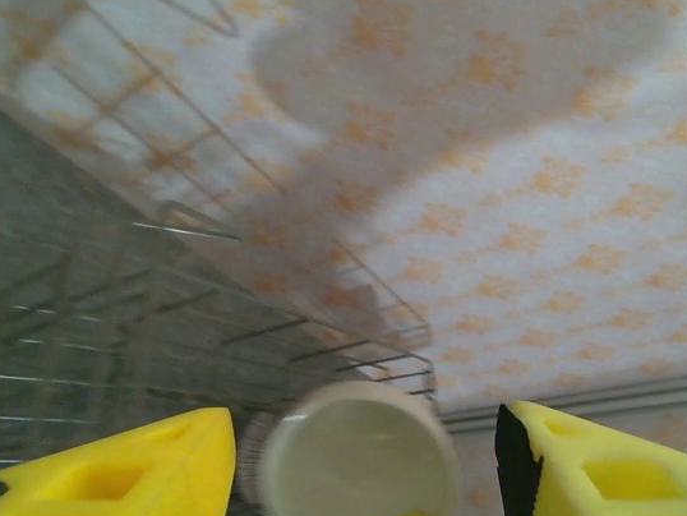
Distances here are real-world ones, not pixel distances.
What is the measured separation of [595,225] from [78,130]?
0.53m

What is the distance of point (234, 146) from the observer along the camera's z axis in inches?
19.14

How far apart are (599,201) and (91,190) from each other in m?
0.52

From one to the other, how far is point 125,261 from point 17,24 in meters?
0.23

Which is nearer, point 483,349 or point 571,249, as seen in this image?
point 571,249

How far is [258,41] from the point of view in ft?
1.30

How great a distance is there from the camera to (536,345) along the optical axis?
2.361ft

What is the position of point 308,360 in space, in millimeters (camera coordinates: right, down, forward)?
(-50, 148, 733)

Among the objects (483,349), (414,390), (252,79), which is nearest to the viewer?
(252,79)

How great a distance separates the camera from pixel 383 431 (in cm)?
32.5

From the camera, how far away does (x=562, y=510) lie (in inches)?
2.45

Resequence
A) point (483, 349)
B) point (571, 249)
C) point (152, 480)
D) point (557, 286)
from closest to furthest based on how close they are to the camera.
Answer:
point (152, 480)
point (571, 249)
point (557, 286)
point (483, 349)

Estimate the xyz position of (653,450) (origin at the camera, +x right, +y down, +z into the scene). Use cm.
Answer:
(4.4, 2.7, 6.9)

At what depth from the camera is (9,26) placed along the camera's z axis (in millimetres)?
408

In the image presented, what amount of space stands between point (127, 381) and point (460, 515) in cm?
63.2

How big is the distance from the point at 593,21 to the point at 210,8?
0.28m

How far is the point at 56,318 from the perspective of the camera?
1.525 ft

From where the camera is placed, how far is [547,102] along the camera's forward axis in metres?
0.41

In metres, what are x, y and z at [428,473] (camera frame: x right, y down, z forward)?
(0.052, 0.131, 0.308)

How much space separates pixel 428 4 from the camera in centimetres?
35.6

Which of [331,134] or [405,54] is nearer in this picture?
[405,54]

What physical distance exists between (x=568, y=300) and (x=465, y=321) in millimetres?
137

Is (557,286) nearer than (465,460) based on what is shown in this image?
Yes
